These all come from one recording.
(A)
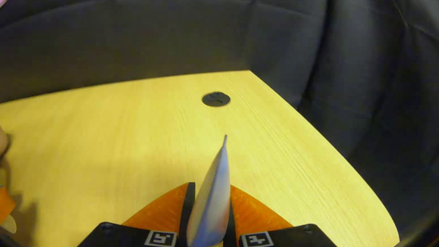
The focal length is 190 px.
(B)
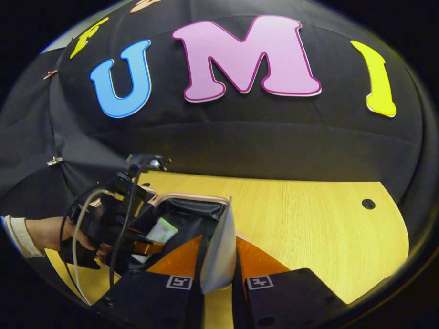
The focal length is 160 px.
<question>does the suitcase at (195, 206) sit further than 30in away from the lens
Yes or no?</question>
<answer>No.</answer>
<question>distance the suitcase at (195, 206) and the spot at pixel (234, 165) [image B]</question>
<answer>8.5in.</answer>
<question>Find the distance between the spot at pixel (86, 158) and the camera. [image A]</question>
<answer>7.9in.</answer>
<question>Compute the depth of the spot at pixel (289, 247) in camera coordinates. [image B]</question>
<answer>10.4in.</answer>
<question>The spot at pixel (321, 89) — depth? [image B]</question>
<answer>10.9in.</answer>
